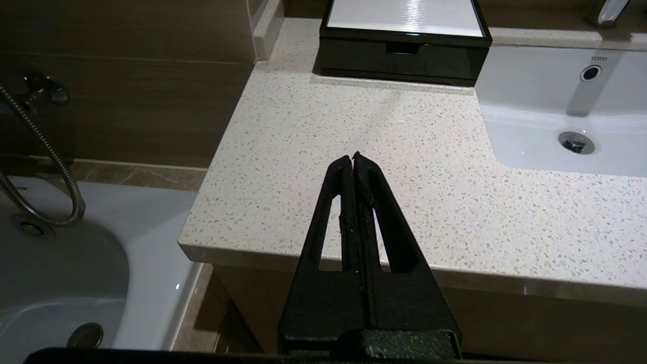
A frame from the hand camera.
The spot at x=589, y=148 and the bathtub located at x=55, y=268 sit about 46.1 inches from each other.
The vector from the spot at x=204, y=241 to the spot at x=235, y=30 has a length of 12.1 inches.
Comparing the spot at x=490, y=156 and the bathtub located at x=55, y=268, the smaller distance from the camera belongs to the spot at x=490, y=156.
Subtracting the depth of the spot at x=204, y=241 from that of the spot at x=305, y=19 gives 11.1 inches.
The direct distance between the spot at x=496, y=91 and the spot at x=305, y=19 works out to 14.7 inches.
The spot at x=235, y=30 is at a depth of 18.4 inches.
The distance from the camera to the spot at x=544, y=172 comes out to 14.1 inches.
